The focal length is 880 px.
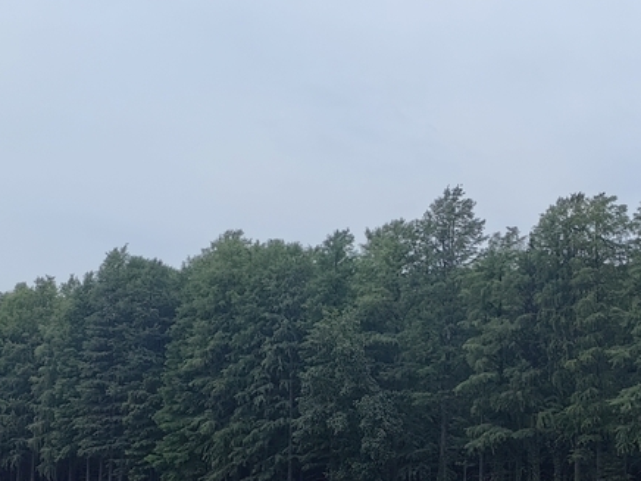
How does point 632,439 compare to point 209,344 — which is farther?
point 209,344

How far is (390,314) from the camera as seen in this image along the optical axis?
1561 inches

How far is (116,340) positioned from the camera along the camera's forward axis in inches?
1868

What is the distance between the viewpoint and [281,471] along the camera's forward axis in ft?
133

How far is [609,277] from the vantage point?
34.7 meters

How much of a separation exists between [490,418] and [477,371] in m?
2.03

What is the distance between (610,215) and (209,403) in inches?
785

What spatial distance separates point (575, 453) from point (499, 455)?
4.28 meters

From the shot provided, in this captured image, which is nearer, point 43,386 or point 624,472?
point 624,472

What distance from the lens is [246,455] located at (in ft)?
126

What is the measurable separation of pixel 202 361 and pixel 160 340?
6.99 metres

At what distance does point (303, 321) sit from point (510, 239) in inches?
409

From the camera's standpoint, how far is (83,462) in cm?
5034

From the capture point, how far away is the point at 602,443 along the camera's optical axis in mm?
33124

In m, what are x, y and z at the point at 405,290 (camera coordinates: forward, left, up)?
(39.38, -3.85, -2.28)

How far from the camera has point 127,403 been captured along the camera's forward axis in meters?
44.9

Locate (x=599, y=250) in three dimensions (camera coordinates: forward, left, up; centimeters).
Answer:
(3510, -1142, -41)

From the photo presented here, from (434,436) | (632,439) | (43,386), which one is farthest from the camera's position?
(43,386)

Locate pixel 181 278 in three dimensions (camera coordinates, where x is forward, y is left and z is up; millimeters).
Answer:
(51269, 7756, -2302)

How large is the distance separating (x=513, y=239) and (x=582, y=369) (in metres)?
7.10

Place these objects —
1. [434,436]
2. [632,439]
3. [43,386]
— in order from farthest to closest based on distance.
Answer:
[43,386]
[434,436]
[632,439]

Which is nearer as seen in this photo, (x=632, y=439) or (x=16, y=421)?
(x=632, y=439)

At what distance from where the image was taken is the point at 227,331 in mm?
42632
